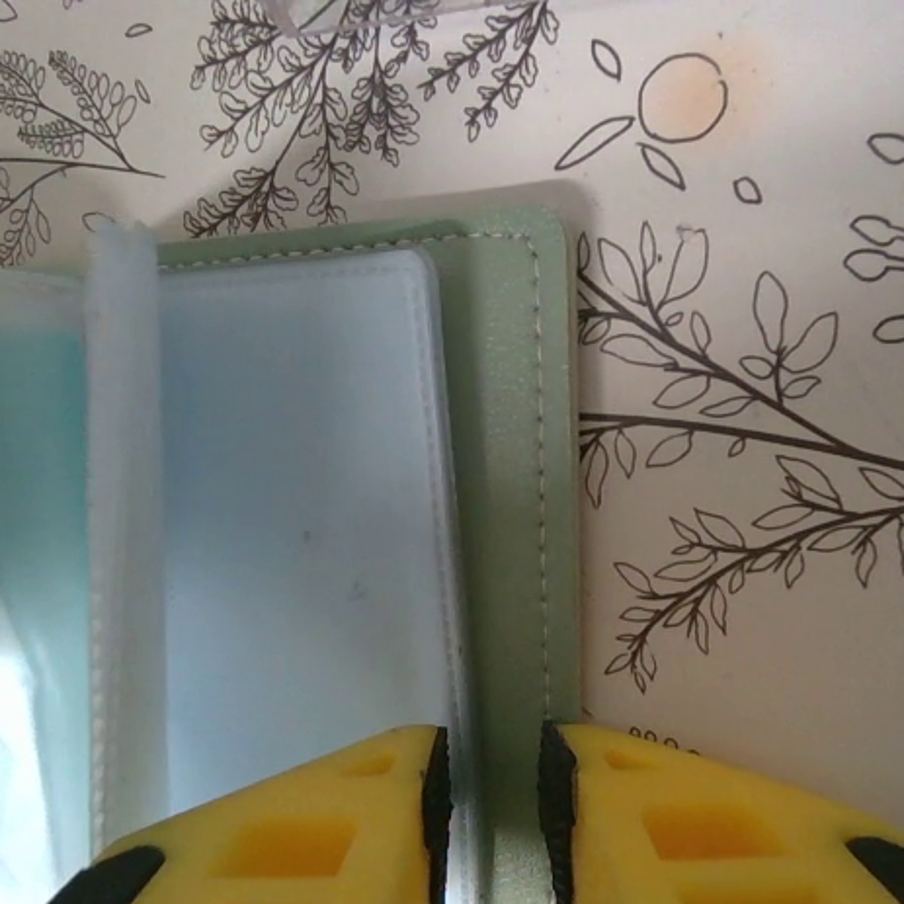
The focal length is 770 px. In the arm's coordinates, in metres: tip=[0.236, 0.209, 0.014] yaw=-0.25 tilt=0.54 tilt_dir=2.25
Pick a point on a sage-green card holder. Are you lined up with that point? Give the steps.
Sage-green card holder: at (504, 491)
Where the gripper would land: (505, 753)
Error right in the image ≈ 0.001 m
Error up in the image ≈ 0.033 m
Image right, in the arm's axes = (cos(yaw), sin(yaw)) = (cos(-0.25), sin(-0.25)) = (0.969, -0.247)
Image up, in the arm's axes = (-sin(yaw), cos(yaw)) = (0.247, 0.969)
Move = error right · image right + error up · image up = 0.001 · (0.969, -0.247) + 0.033 · (0.247, 0.969) = (0.009, 0.032) m
Target = tip + move = (0.236, 0.209) + (0.009, 0.032) = (0.245, 0.241) m
Length of the move = √(0.009² + 0.032²) = 0.033 m
Lined up (within 0.02 m)? 0.033 ≥ 0.02, so no
